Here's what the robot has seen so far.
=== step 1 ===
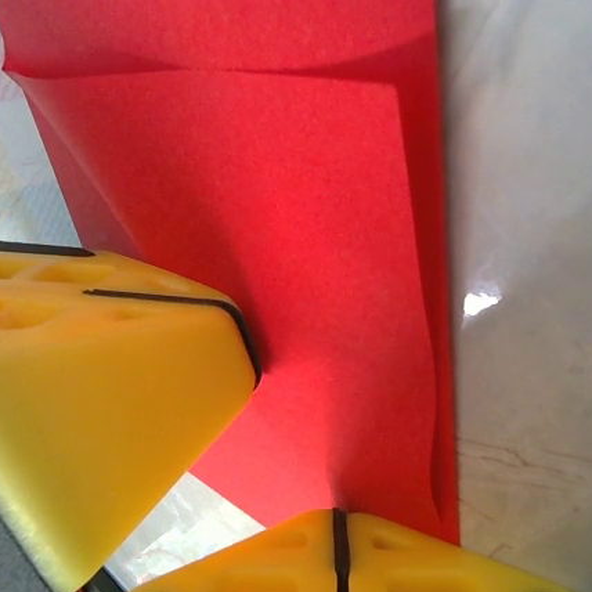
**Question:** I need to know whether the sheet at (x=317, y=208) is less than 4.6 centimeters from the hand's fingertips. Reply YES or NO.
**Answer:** NO

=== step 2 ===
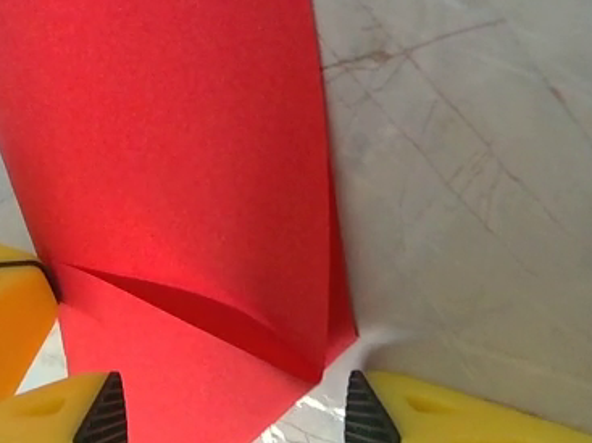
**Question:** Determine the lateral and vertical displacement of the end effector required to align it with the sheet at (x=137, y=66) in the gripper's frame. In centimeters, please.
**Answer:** 1.5 centimeters left / 4.2 centimeters up

